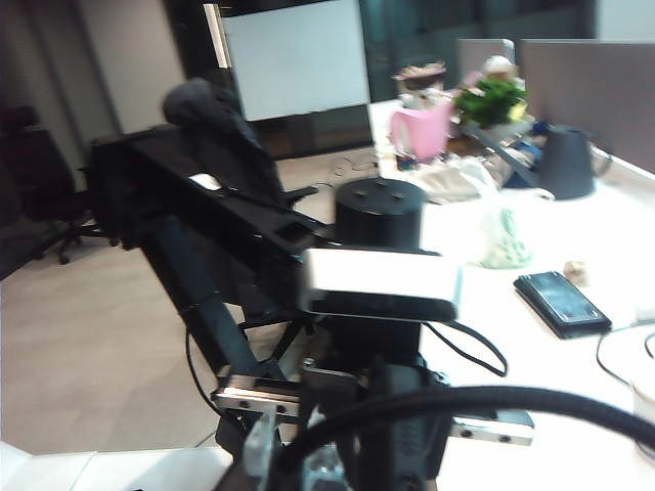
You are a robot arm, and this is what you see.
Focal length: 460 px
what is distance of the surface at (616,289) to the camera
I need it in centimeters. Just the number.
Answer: 80.8
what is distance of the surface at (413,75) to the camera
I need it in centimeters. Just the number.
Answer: 230.0
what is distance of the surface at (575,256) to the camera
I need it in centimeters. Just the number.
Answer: 93.7
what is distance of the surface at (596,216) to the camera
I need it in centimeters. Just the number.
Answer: 109.4
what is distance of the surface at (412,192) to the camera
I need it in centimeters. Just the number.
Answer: 29.0
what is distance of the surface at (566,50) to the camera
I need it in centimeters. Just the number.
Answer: 161.8
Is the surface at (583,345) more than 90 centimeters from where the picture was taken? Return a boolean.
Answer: False
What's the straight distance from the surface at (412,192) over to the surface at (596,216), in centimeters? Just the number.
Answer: 98.3
